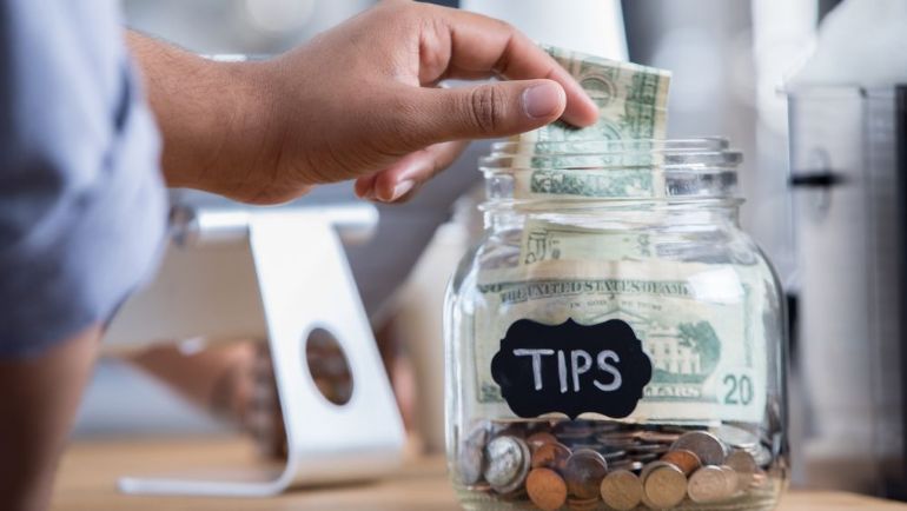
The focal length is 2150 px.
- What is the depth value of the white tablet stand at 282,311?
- 47.4in.
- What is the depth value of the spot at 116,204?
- 25.7in.
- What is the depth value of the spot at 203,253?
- 48.4in.
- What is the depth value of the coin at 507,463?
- 37.2in.
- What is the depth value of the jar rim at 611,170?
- 37.8in.
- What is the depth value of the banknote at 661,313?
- 36.8in.
